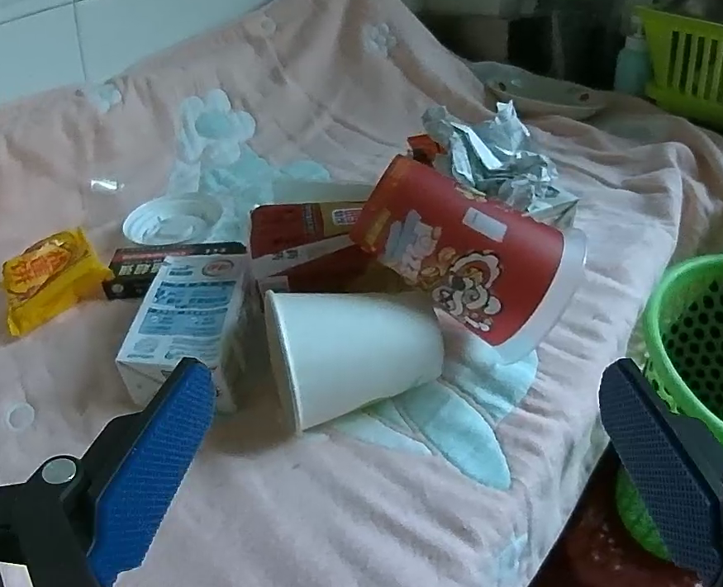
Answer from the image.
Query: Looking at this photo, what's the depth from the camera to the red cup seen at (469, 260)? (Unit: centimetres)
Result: 25.4 centimetres
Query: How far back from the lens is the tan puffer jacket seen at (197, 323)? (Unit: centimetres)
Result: Not in frame
